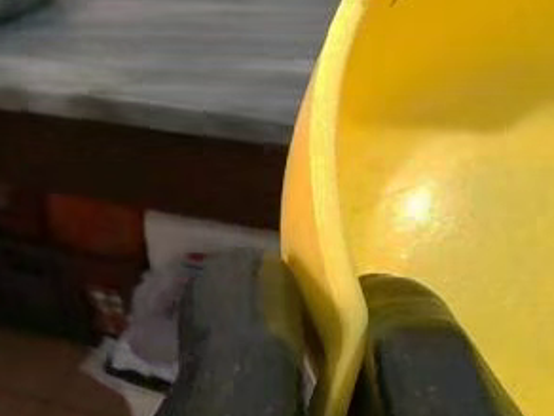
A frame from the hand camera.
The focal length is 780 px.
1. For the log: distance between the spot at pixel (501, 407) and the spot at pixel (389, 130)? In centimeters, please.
8.0
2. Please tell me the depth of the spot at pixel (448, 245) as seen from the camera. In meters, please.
0.143
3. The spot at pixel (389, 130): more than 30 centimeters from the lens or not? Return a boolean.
False
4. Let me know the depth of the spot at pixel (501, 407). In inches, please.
2.7
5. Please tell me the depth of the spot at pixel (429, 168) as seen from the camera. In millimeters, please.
145
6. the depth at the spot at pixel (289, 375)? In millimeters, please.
67
